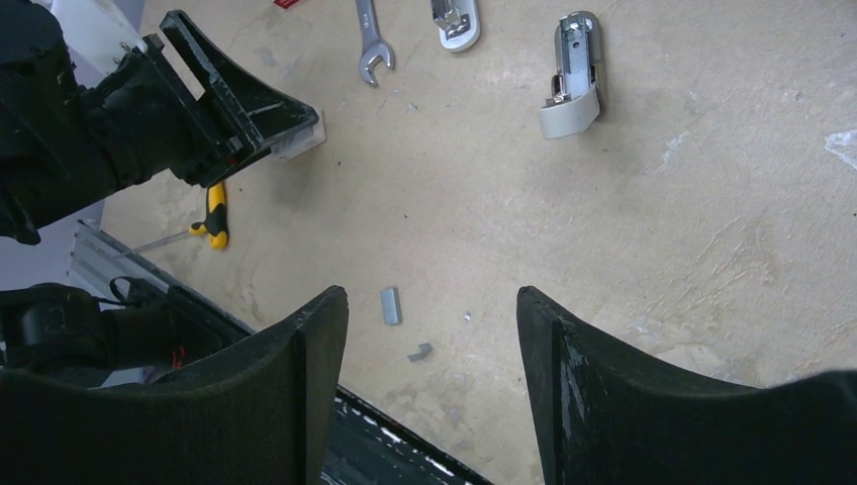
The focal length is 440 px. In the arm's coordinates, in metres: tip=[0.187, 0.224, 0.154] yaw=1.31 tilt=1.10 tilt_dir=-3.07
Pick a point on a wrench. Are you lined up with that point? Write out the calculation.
Wrench: pixel (376, 47)
Going straight down, the gripper lands at: (561, 293)
Error right in the picture ≈ -0.138 m
Error up in the picture ≈ 0.197 m
Picture right, in the arm's axes = (cos(yaw), sin(yaw)) = (cos(1.31), sin(1.31)) = (0.258, 0.966)
Picture up, in the arm's axes = (-sin(yaw), cos(yaw)) = (-0.966, 0.258)
Move = error right * picture right + error up * picture up = -0.138 * (0.258, 0.966) + 0.197 * (-0.966, 0.258) = (-0.226, -0.082) m
New position = tip + move = (0.187, 0.224) + (-0.226, -0.082) = (-0.039, 0.142) m
Length of the move = sqrt((-0.226)^2 + (-0.082)^2) = 0.240 m
Lined up (within 0.02 m)? 0.240 >= 0.02, so no
